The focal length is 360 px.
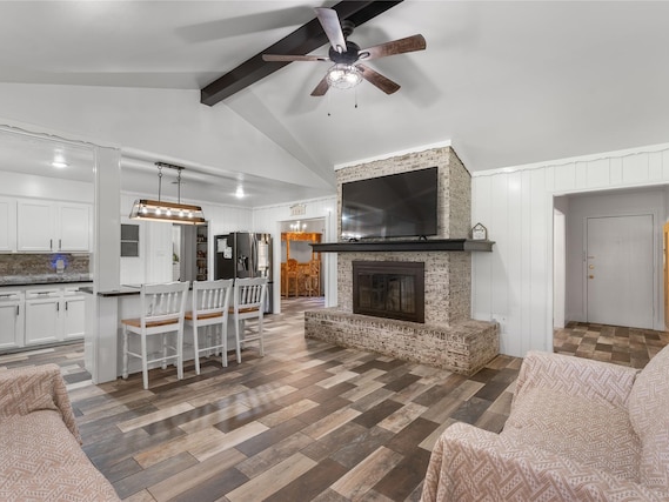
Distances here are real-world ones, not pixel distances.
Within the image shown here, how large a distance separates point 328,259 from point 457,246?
3.09 metres

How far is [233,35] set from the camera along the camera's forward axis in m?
2.98

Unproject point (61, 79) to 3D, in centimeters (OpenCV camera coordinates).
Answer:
(-241, -152, 311)

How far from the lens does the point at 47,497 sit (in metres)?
1.15

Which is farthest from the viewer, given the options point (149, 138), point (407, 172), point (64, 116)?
point (407, 172)

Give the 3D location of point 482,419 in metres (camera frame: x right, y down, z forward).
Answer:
(1.14, 1.30, 2.79)

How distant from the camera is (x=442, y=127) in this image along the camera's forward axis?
4134mm

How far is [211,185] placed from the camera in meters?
5.82

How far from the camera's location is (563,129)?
379 centimetres

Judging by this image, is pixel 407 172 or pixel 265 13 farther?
pixel 407 172

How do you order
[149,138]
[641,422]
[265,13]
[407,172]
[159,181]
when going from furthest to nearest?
1. [159,181]
2. [407,172]
3. [149,138]
4. [265,13]
5. [641,422]

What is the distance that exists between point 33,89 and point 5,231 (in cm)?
286

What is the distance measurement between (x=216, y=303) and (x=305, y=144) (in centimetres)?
252

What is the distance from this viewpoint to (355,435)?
251 centimetres

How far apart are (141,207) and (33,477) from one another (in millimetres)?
3723

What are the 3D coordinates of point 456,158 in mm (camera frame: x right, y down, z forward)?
(1523, -1160, 4507)

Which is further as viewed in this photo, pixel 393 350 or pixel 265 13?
pixel 393 350

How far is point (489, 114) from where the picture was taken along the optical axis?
3.82 meters

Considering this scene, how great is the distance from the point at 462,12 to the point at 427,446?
3.11 m

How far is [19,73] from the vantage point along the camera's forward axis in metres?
2.82

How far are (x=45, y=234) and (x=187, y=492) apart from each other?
5.02m

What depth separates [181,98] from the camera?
160 inches

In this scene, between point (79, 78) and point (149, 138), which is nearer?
point (79, 78)
